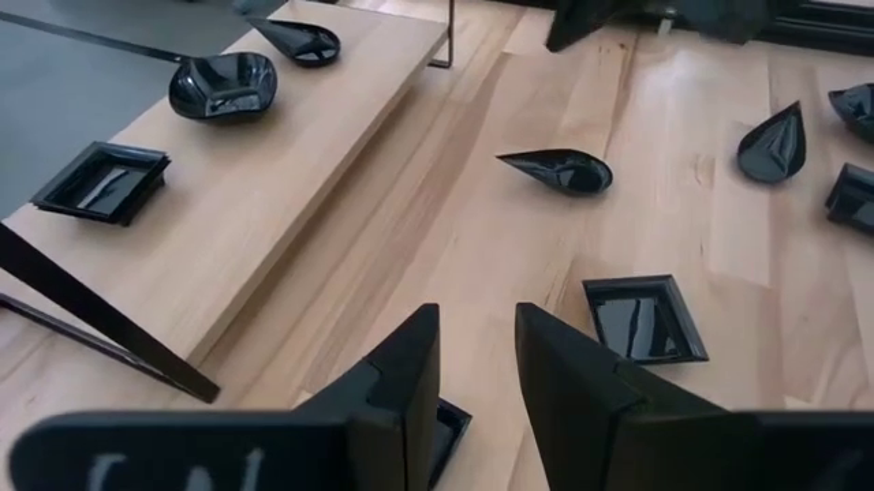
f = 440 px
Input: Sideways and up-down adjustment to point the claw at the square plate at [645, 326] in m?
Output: 0.123 m right, then 0.090 m down
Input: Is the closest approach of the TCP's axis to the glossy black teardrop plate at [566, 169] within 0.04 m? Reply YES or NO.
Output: NO
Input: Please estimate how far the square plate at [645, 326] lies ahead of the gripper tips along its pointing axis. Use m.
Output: about 0.157 m
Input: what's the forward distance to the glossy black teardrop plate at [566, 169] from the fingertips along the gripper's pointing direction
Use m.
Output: about 0.261 m
